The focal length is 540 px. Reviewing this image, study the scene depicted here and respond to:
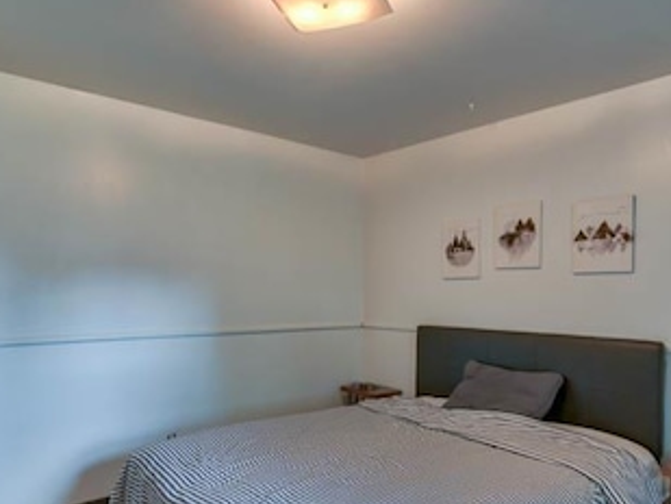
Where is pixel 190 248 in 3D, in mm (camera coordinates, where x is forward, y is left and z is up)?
(3573, 969, -1)

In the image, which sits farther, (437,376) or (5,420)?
(437,376)

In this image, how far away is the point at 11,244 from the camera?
2.90 m

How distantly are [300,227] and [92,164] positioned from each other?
156 cm

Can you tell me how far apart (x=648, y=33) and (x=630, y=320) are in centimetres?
141

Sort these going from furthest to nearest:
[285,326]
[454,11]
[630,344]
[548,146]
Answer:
[285,326]
[548,146]
[630,344]
[454,11]

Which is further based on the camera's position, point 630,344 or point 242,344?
point 242,344

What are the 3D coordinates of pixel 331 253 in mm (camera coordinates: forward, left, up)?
(4356, 37, -37)

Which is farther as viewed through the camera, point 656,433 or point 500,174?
point 500,174

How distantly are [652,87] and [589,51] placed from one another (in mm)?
597

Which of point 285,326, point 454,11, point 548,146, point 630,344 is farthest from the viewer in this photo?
point 285,326

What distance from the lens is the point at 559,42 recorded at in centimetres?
250

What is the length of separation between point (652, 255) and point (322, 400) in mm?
2535

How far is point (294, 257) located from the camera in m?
4.13

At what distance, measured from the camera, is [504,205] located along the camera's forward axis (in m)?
3.51

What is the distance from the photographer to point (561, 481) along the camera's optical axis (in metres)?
2.07

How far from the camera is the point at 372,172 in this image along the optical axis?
454 centimetres

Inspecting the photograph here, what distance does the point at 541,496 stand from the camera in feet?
6.33

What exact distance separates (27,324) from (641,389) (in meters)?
3.27

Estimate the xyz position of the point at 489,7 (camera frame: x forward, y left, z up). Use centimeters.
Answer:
(221, -60, 94)

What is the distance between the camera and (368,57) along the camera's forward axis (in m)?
2.66

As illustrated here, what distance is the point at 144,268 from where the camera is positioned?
337 centimetres

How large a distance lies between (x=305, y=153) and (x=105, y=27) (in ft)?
6.65
